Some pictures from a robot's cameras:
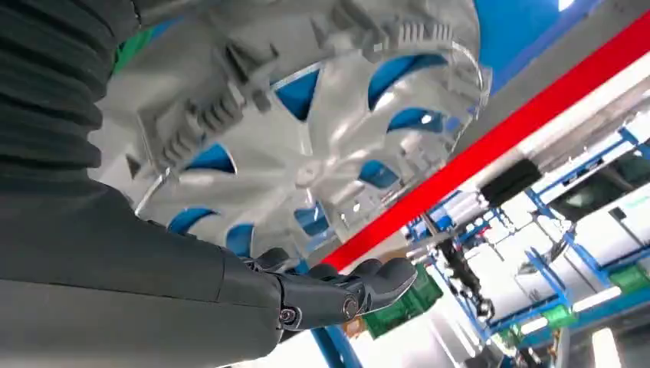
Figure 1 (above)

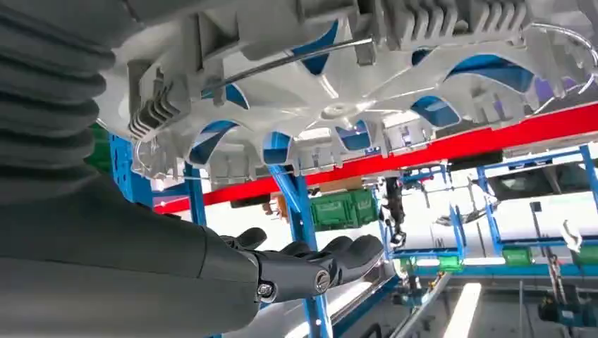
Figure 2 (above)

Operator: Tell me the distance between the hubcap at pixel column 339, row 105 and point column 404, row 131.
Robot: They're about 0.162 m apart.
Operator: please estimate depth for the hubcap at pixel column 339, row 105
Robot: About 0.279 m from the camera.
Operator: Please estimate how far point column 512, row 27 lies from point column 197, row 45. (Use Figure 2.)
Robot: Looks like 0.124 m.
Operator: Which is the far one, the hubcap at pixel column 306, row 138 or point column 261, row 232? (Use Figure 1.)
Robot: Point column 261, row 232 is the farther one.
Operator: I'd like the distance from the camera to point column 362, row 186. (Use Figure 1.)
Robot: About 0.440 m.
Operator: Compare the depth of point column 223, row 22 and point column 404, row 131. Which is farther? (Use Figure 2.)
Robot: I'd go with point column 404, row 131.
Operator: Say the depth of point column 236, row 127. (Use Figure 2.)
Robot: Roughly 0.340 m from the viewpoint.
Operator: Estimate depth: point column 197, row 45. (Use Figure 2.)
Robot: 0.131 m or so.
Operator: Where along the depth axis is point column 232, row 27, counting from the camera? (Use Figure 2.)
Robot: Its depth is about 0.127 m.
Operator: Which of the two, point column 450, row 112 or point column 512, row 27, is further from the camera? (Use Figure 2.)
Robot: That would be point column 450, row 112.
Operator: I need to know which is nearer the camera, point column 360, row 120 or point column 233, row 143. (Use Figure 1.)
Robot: Point column 233, row 143, it seems.
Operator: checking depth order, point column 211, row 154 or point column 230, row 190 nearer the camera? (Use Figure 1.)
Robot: Point column 211, row 154, I think.
